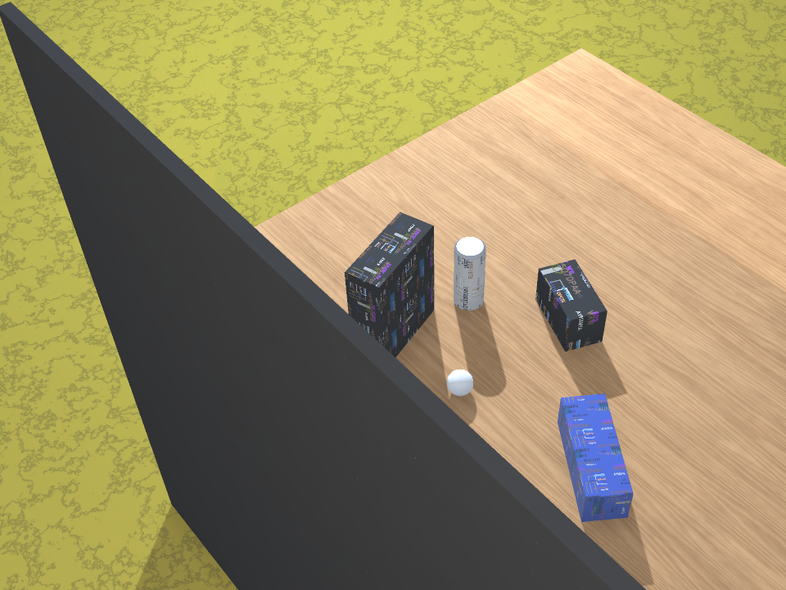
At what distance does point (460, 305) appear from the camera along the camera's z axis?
5.948 feet

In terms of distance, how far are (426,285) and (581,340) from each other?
0.273m

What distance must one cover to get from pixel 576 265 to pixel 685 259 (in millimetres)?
242

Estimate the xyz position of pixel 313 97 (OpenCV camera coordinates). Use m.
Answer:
(-0.256, -0.630, 3.356)

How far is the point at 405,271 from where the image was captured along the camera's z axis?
1.651m

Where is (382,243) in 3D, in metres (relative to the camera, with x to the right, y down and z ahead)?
(-0.016, -0.081, 1.653)

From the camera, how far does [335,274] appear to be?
189.3 cm

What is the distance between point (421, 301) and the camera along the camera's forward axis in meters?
1.756

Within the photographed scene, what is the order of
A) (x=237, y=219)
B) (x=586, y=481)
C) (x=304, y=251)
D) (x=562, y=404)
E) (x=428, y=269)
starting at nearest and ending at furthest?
(x=237, y=219)
(x=586, y=481)
(x=562, y=404)
(x=428, y=269)
(x=304, y=251)

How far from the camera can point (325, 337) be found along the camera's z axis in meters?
1.041

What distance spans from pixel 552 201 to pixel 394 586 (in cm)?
95.2

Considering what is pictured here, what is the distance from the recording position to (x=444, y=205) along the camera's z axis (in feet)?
6.591

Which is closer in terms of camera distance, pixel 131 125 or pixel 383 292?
pixel 131 125

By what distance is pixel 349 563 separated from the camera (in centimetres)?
139.0

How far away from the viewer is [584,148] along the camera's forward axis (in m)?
2.110

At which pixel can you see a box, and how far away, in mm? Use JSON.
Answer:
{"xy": [571, 305], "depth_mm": 1717}

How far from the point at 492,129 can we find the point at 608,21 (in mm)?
1640

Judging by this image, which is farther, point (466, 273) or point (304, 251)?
point (304, 251)
